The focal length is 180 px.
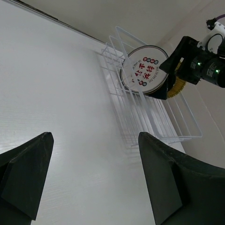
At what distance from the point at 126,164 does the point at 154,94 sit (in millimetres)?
282

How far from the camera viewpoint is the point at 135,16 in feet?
2.398

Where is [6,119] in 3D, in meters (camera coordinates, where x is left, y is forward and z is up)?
(0.194, 0.323, -0.012)

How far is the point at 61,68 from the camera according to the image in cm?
49.3

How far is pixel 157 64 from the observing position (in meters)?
0.628

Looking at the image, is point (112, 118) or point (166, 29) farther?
point (166, 29)

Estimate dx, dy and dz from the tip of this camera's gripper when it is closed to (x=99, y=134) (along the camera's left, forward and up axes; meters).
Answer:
(0.021, 0.325, -0.039)

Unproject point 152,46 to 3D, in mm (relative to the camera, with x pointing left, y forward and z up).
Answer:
(-140, 646, 227)

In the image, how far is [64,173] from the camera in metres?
0.352

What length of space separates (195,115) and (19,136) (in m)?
0.715

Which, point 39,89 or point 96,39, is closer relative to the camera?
point 39,89

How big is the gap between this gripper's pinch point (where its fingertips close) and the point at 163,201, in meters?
0.073

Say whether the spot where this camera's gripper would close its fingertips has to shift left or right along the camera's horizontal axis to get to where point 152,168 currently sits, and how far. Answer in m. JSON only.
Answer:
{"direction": "right", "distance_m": 0.039}

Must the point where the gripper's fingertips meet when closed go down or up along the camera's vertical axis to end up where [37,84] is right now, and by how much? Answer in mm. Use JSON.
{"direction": "up", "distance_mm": 83}

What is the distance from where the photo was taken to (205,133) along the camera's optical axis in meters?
0.776

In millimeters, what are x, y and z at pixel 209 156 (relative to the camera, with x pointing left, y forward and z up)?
(-393, 758, -180)

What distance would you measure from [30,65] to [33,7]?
255mm

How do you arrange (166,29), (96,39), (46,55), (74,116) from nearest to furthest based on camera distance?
(74,116) < (46,55) < (96,39) < (166,29)

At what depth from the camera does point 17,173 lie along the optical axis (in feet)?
0.285

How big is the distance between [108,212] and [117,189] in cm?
5.8

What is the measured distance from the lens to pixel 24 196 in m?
0.094

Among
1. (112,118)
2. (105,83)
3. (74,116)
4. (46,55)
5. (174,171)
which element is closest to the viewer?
(174,171)

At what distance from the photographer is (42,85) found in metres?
0.419

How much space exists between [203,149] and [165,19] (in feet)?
1.885

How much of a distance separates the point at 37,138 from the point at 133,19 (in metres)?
0.743

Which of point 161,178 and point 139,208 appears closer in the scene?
point 161,178

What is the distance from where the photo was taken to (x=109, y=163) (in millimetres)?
449
